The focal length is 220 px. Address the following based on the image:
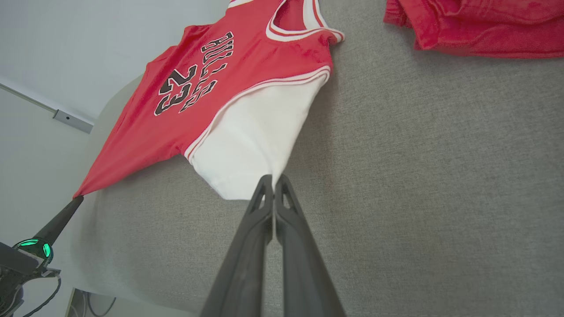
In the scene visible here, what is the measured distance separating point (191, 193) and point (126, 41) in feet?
2.206

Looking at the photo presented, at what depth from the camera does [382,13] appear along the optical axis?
204mm

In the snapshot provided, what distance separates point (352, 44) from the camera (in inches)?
8.12

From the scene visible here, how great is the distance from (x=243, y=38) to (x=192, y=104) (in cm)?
11.2

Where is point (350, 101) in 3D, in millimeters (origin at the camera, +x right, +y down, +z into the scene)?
(60, -48, 186)

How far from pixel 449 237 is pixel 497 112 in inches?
3.46

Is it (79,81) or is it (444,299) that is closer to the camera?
(444,299)

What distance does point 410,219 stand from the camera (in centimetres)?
14.8

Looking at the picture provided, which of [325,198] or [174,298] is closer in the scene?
[325,198]

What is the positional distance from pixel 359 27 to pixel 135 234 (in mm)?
359

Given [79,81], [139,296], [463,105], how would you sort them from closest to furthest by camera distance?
[463,105]
[139,296]
[79,81]

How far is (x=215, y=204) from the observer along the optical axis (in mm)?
227

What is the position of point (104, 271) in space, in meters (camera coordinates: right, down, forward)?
(-0.255, 0.166, 0.302)

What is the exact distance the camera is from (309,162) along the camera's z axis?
188mm

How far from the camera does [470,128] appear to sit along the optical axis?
141 mm

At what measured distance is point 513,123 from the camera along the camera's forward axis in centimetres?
13.1

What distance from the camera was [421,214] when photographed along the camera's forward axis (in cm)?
14.6

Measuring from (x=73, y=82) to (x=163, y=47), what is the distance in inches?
18.28

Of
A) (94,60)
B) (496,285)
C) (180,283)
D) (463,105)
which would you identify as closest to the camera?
(496,285)

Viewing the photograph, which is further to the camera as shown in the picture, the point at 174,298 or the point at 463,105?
the point at 174,298

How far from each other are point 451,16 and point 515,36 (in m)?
0.044

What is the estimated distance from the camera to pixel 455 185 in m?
0.140

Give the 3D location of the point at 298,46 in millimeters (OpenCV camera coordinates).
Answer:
(17, -112, 217)
